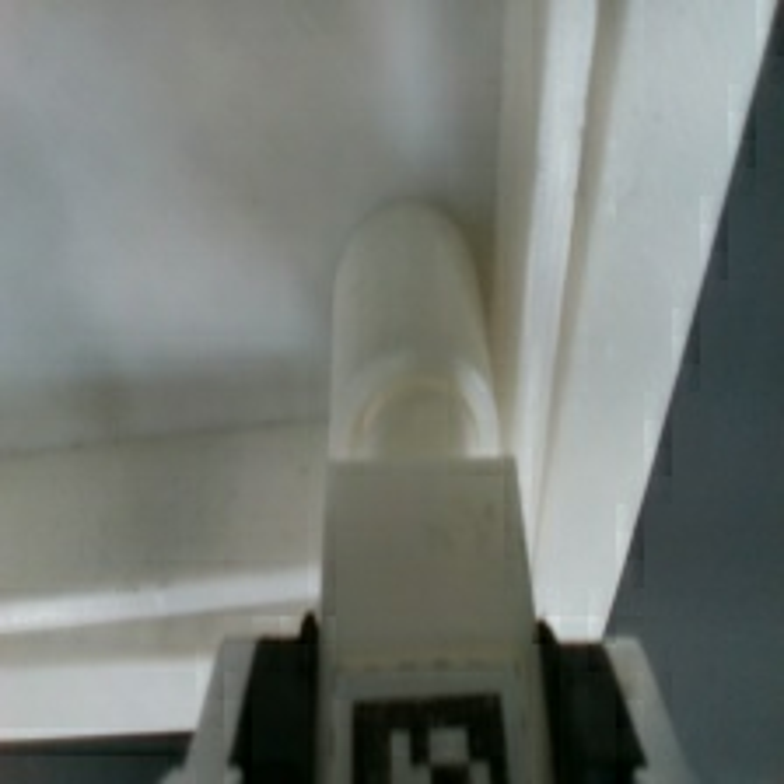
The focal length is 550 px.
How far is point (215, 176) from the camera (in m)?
0.112
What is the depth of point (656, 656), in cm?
20.1
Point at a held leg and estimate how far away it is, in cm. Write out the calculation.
Pixel: (421, 386)
Edge pixels: (334, 332), (484, 332)
Size in the image = 484 - 334 = 150 px
True size ≈ 3.0 cm
Depth = focal length × true size / size in the image = 550 × 3.0 / 150 = 11.0 cm
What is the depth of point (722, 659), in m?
0.203
